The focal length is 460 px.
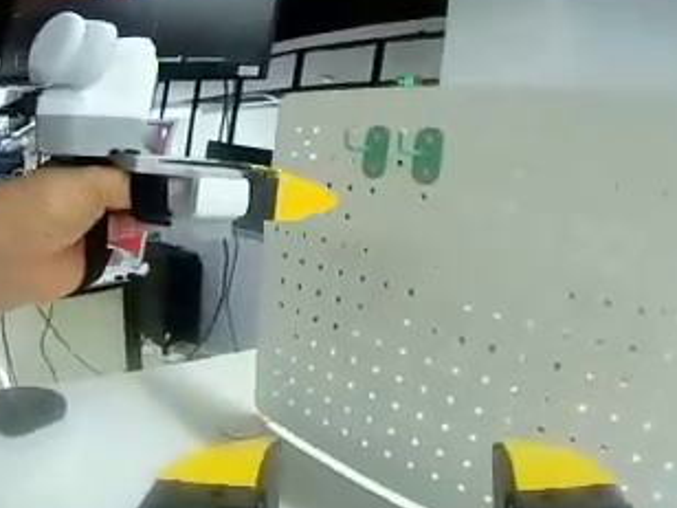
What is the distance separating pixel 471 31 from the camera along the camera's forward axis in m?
2.781

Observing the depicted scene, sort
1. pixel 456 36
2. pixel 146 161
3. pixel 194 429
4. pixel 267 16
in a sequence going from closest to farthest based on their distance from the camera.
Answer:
1. pixel 146 161
2. pixel 194 429
3. pixel 267 16
4. pixel 456 36

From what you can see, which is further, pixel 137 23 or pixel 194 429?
pixel 137 23

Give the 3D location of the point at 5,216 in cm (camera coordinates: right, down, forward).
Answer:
(-16.7, -1.5, 18.8)

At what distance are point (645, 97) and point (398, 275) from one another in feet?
0.774

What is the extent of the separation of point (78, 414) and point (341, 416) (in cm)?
30.5

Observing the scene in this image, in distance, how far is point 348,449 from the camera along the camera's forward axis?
0.432 m

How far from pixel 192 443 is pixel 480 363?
31.4 cm

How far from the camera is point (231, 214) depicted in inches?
10.04

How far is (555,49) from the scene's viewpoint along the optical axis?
8.027ft

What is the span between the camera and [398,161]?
377mm

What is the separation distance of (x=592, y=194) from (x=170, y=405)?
1.649ft

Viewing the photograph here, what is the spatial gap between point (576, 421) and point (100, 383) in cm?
54.6

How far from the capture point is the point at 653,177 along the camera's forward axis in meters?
0.243

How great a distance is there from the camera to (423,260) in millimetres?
366

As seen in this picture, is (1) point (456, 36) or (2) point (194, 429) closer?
(2) point (194, 429)

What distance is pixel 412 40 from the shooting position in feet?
12.453

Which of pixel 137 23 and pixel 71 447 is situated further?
pixel 137 23

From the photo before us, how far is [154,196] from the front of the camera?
23.1 centimetres

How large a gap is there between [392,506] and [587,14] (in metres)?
2.993

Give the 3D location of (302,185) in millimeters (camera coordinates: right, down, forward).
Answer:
(-23, -42, 287)

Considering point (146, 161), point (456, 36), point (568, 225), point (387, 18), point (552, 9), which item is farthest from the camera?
point (387, 18)

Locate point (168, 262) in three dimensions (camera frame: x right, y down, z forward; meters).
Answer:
(-0.958, 0.058, 2.493)
